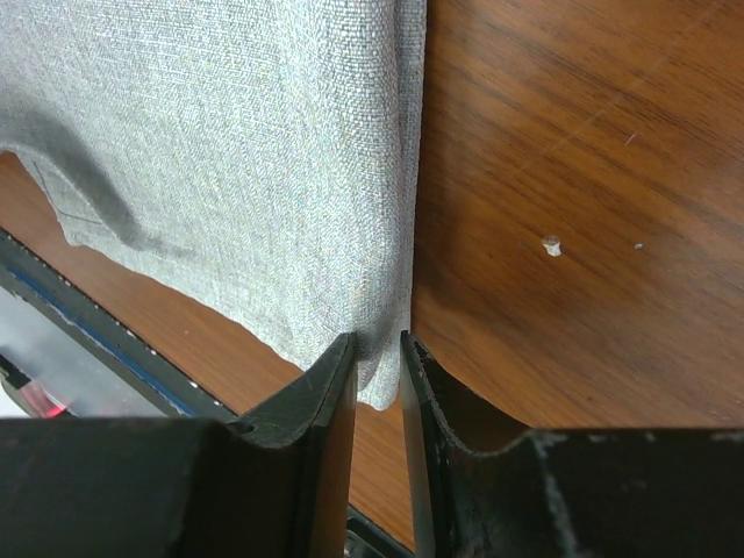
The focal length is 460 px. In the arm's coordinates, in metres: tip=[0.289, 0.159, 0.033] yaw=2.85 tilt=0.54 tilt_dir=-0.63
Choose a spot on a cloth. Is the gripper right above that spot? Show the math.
Cloth: pixel (223, 144)
Going straight down, the gripper lands at: (404, 305)
Offset right in the image ≈ -0.076 m
Offset up in the image ≈ 0.043 m
Image right, in the arm's axes = (cos(yaw), sin(yaw)) = (cos(2.85), sin(2.85)) = (-0.958, 0.287)
Image up, in the arm's axes = (-sin(yaw), cos(yaw)) = (-0.287, -0.958)
Move = offset right × image right + offset up × image up = -0.076 × (-0.958, 0.287) + 0.043 × (-0.287, -0.958) = (0.060, -0.063) m
New position = tip + move = (0.289, 0.159) + (0.060, -0.063) = (0.349, 0.096) m
Length of the move = √(0.060² + (-0.063)²) = 0.087 m
Lined up (within 0.02 m)? 0.087 ≥ 0.02, so no
